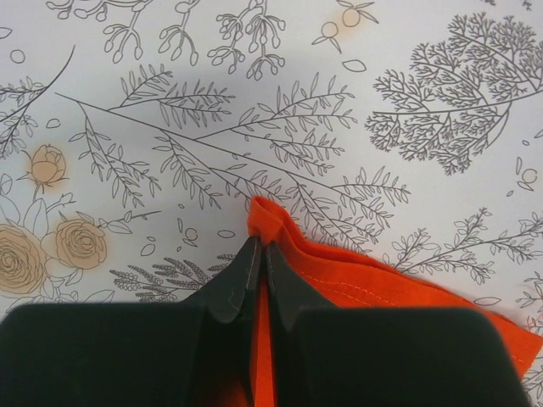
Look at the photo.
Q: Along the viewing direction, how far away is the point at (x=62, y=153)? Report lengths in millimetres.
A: 150
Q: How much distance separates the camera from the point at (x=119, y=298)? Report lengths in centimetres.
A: 16.7
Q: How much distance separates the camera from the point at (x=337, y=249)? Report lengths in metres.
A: 0.149
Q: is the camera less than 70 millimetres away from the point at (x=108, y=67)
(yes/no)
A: no
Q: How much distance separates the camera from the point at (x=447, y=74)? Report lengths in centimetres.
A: 12.8
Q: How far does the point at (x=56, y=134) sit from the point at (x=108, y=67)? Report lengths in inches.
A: 1.5
